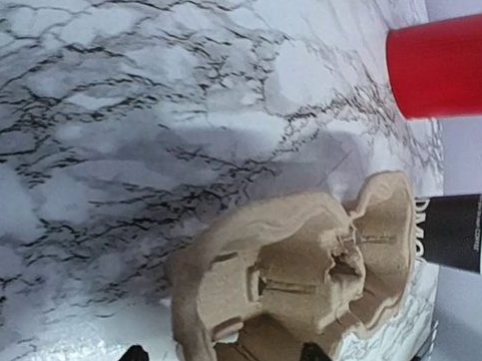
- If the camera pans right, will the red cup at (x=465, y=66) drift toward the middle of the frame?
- Yes.
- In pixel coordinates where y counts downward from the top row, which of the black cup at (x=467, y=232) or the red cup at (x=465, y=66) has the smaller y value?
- The red cup.
